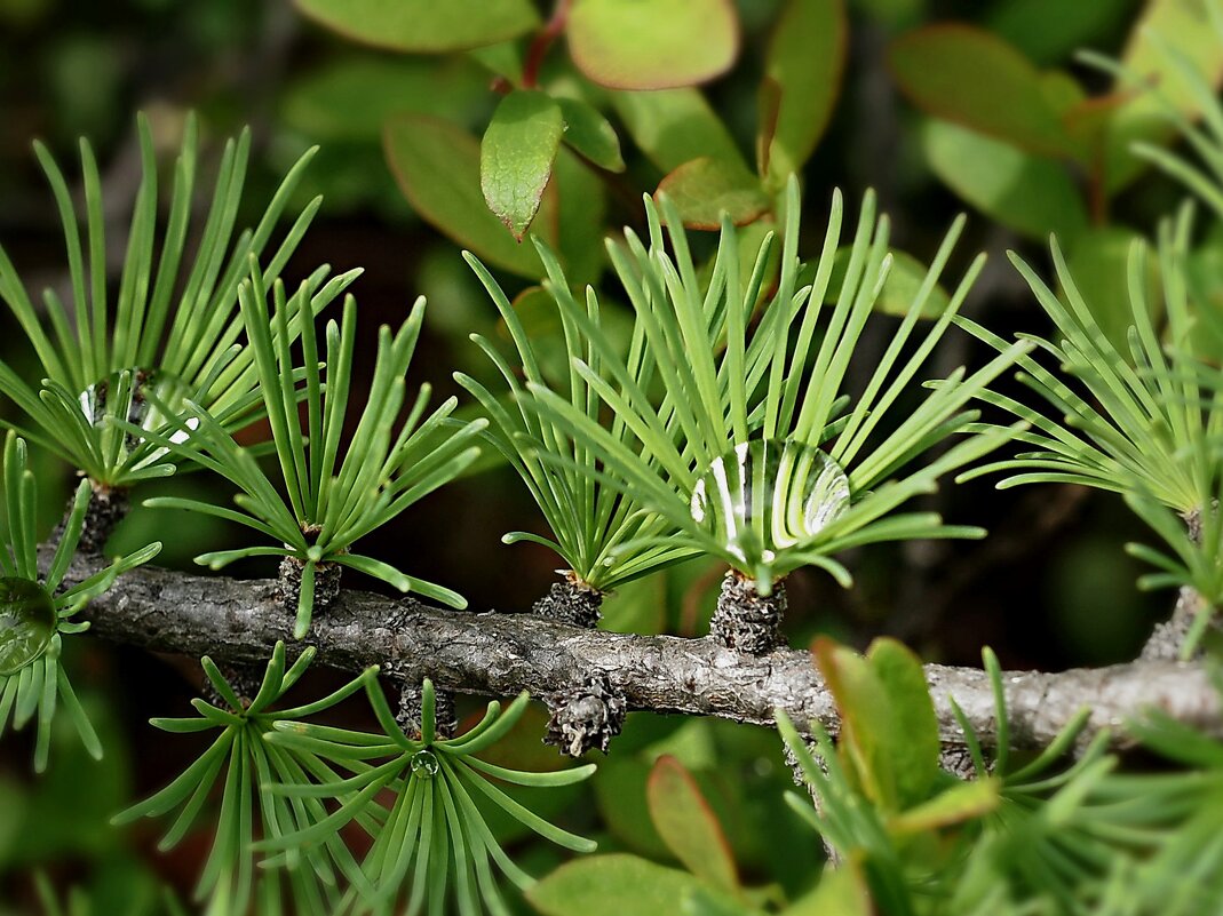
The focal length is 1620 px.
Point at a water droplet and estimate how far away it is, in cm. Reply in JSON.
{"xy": [769, 496], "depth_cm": 7.8}
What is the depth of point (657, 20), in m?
0.10
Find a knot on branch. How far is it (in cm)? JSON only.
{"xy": [747, 615], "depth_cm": 8.2}
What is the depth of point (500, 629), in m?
0.09
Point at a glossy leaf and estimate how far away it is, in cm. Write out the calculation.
Position in the image: (978, 86)
Edges: (896, 41), (1071, 142)
Size in pixels = sqrt((1071 - 896)^2 + (142 - 41)^2) = 202 px
True size ≈ 1.4 cm
Distance from the camera = focal length * true size / size in pixels = 1620 * 1.4 / 202 = 11.2 cm
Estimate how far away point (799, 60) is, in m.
0.11
